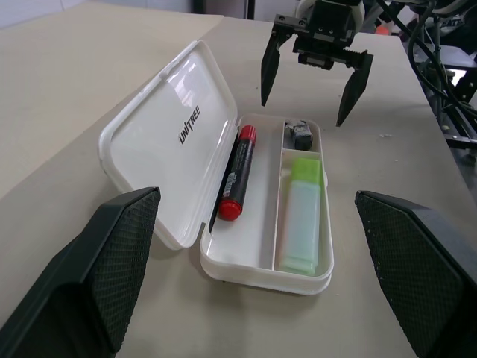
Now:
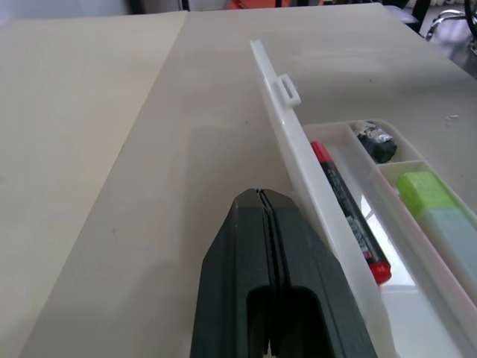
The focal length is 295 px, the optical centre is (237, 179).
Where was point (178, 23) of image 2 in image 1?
[211, 24]
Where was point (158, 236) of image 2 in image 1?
hidden
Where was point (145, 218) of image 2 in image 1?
hidden
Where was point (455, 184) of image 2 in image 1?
[344, 178]
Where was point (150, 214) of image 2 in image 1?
hidden
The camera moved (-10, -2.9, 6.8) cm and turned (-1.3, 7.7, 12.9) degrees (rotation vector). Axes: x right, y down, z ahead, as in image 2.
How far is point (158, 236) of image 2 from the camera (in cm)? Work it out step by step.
Match in image 1: hidden, so can't triangulate
Estimated depth ≈ 18.7 cm
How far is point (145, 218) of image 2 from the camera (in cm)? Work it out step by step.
Match in image 1: hidden, so can't triangulate
Estimated depth ≈ 20.0 cm
